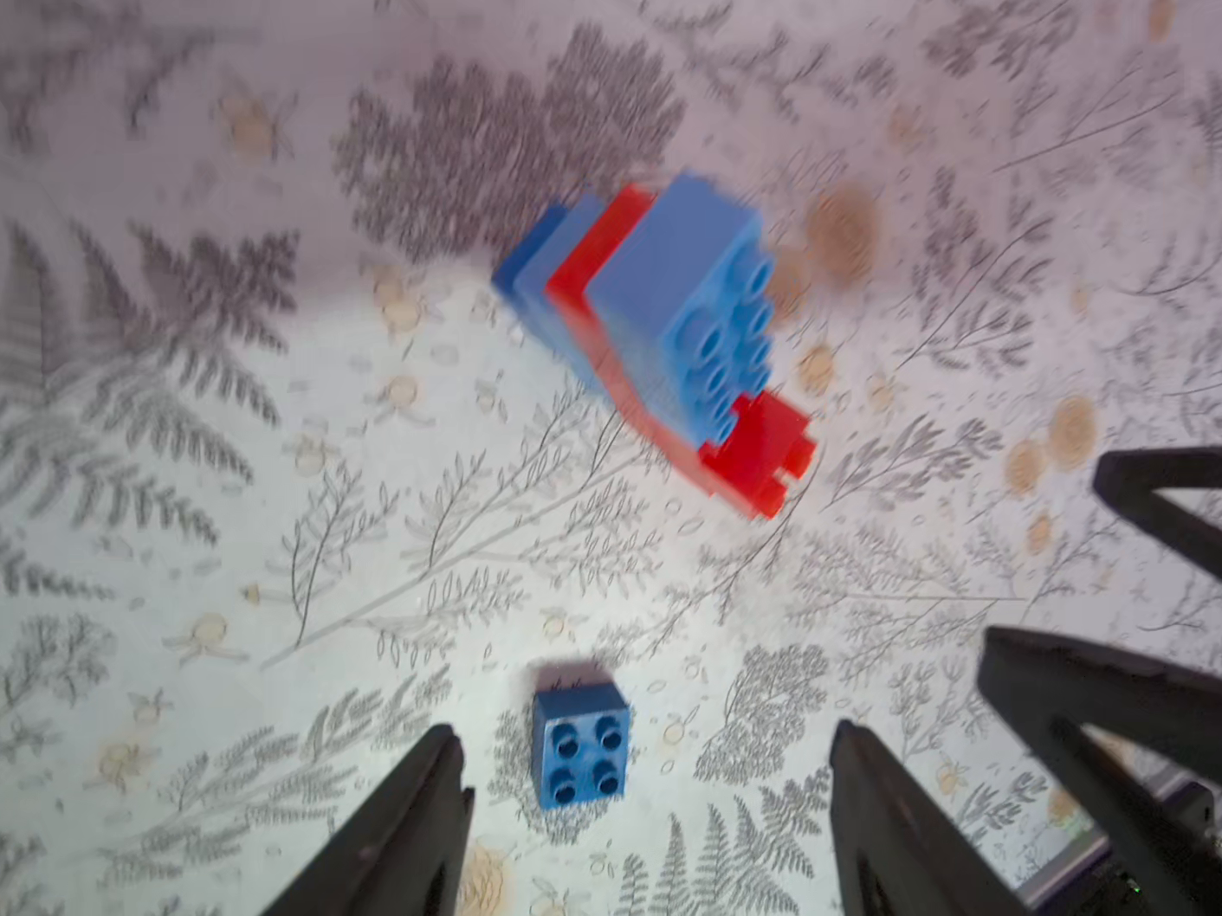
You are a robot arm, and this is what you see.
**Tell me how wide the blue brick at (583, 719) is. Answer in centimetres. No need to be exact. Use a full sentence.**
The blue brick at (583, 719) is roughly 3 cm across.

